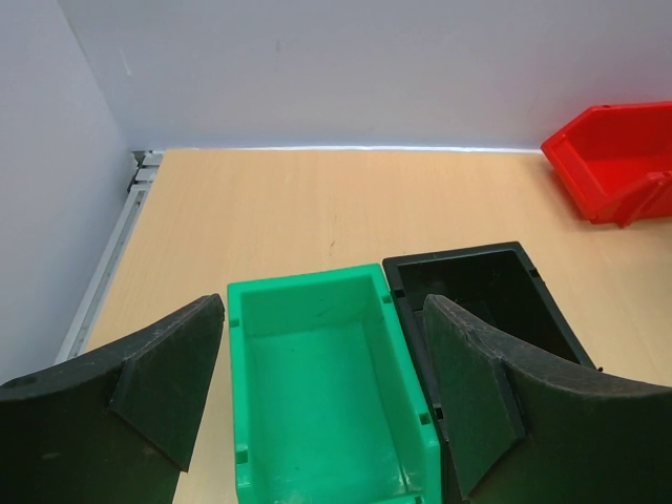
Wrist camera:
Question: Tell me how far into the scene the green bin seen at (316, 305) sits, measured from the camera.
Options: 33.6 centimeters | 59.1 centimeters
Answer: 33.6 centimeters

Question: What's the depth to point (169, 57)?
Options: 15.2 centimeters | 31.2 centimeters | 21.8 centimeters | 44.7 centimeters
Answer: 44.7 centimeters

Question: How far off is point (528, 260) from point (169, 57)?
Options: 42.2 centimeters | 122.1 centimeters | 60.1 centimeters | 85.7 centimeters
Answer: 42.2 centimeters

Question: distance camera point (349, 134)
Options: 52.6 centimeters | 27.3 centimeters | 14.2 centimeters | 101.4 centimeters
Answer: 52.6 centimeters

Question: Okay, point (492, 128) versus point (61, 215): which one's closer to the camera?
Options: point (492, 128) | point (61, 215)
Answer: point (61, 215)

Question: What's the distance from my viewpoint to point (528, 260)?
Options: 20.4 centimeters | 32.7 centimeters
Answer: 32.7 centimeters

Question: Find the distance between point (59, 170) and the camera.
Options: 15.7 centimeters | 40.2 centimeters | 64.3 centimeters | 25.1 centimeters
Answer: 40.2 centimeters

